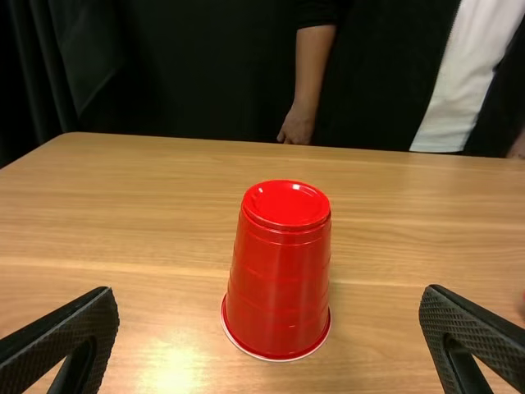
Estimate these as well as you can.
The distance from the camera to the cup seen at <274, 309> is 22.4 centimeters.
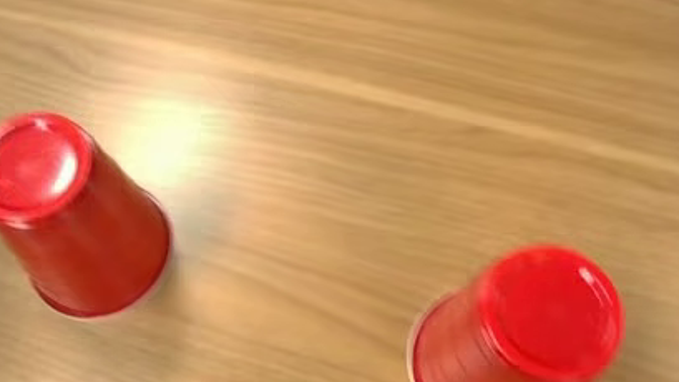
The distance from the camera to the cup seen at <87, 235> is 33.2 centimeters.
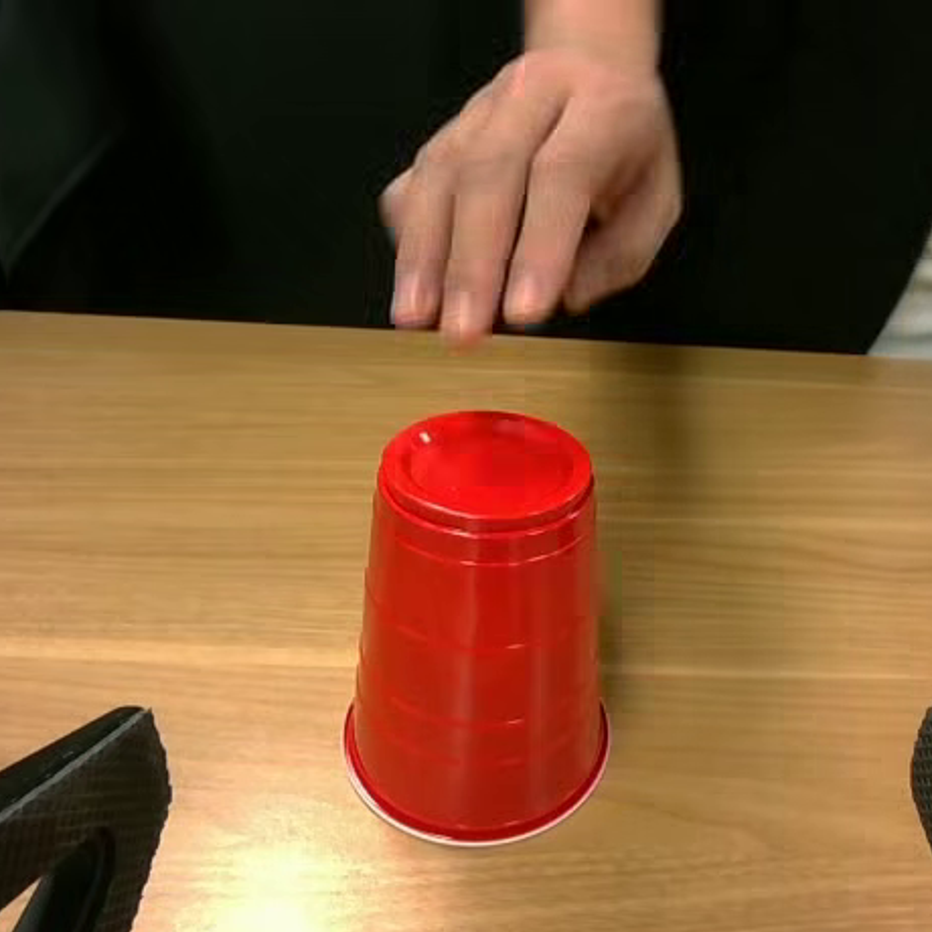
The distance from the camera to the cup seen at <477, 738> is 22.6 centimeters.
